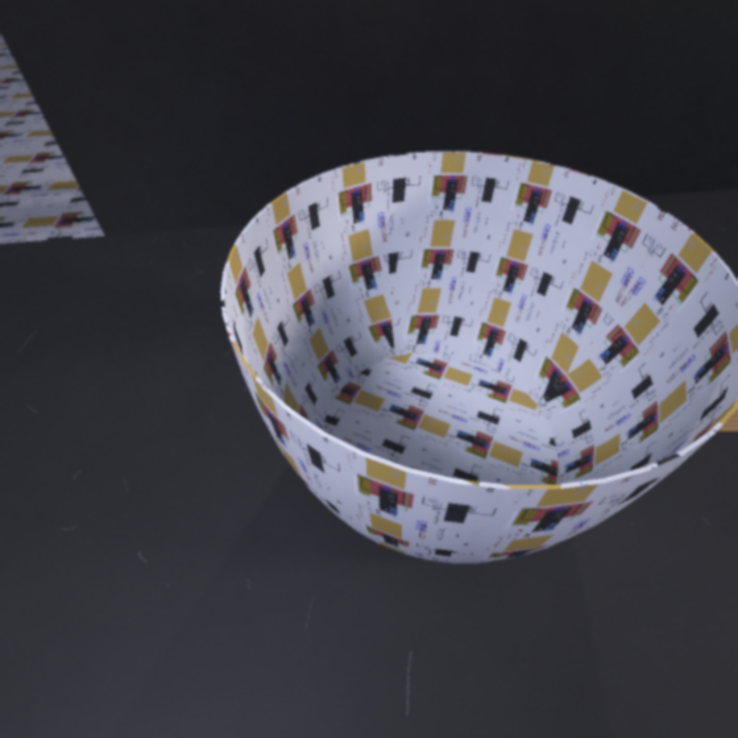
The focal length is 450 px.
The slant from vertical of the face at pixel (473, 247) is 8°.
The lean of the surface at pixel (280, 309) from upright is 7°.
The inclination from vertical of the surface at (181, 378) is 90°.
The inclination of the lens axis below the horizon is 49°.
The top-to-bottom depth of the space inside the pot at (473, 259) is 14.9 cm.
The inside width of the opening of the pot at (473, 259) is 22.2 cm.
